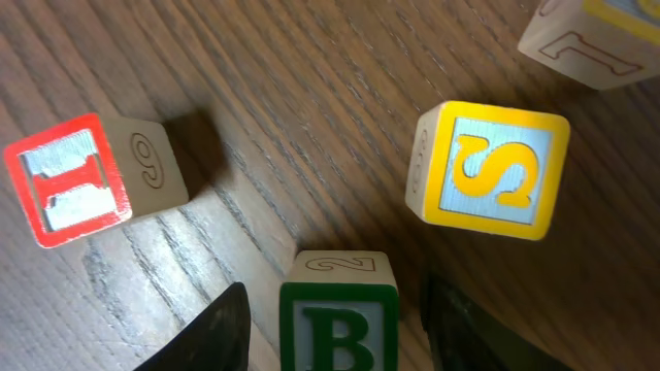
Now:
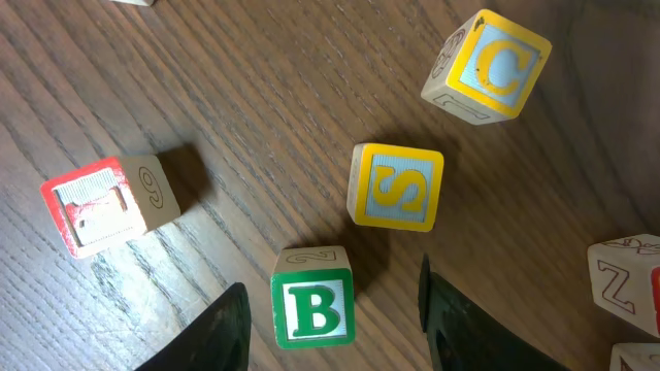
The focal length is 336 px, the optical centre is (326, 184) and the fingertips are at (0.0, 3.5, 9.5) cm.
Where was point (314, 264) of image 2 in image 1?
[343, 274]
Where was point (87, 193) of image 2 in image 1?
[60, 161]
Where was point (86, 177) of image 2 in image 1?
[59, 140]
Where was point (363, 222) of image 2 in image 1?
[435, 219]
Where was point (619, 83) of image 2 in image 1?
out of view
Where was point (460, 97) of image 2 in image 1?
[600, 32]
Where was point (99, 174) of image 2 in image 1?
[76, 137]
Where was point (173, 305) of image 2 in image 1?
[175, 315]
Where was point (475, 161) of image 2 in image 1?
[597, 143]
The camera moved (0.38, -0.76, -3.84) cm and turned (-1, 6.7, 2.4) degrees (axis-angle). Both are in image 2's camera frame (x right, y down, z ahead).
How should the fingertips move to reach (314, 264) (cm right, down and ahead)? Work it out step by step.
Match in image 1: (343, 274)
Lens distortion: small
Corrected for the turn = (343, 274) rotated by (1, -6.7, -2.4) degrees = (307, 268)
Shift in x = 307 - 314 = -7 px, too small to triangulate
Depth: about 12.5 cm
Right of the camera = (x - centre x) * depth / focal length = (314 - 326) * 12.5 / 336 = -0.4 cm
Down from the camera = (y - centre y) * depth / focal length = (264 - 184) * 12.5 / 336 = 3.0 cm
Offset = (right, down, depth) - fingertips = (-0.4, 3.0, 12.5) - (0.0, 3.5, 9.5) = (-0.4, -0.5, 3.0) cm
Would the fingertips close on that exact spot? no
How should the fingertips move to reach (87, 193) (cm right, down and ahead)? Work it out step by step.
Match in image 1: (60, 161)
Lens distortion: small
Corrected for the turn = (60, 161) rotated by (1, -6.7, -2.4) degrees = (-12, 166)
Shift in x = -12 - 87 = -99 px
Pixels from centre = -12 - 326 = -338 px
Depth = (focal length * move right - pixels from centre * move ahead) / shift = (336 * 0.38 - (-338) * (-3.84)) / (-99) = (127.68 - 1297.92) / (-99) = -1170.24 / (-99) = 11.8 cm
Right of the camera = (x - centre x) * depth / focal length = (87 - 326) * 11.8 / 336 = -8.4 cm
Down from the camera = (y - centre y) * depth / focal length = (193 - 184) * 11.8 / 336 = 0.3 cm
Offset = (right, down, depth) - fingertips = (-8.4, 0.3, 11.8) - (0.0, 3.5, 9.5) = (-8.4, -3.2, 2.3) cm
Would the fingertips close on that exact spot? no
